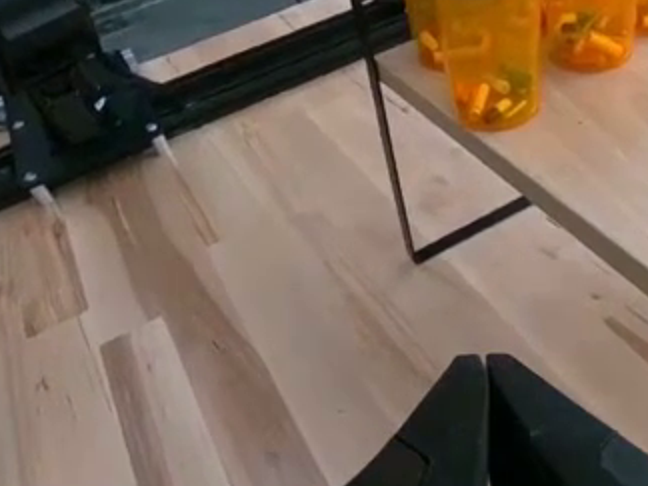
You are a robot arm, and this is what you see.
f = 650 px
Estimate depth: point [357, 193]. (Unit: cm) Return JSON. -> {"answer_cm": 49.9}
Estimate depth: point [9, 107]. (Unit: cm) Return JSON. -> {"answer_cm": 67.4}
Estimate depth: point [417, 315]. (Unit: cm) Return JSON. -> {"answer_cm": 39.4}
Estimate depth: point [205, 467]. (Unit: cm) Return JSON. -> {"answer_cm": 35.5}
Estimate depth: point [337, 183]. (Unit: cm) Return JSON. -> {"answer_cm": 51.4}
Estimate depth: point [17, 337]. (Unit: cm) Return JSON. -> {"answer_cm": 47.4}
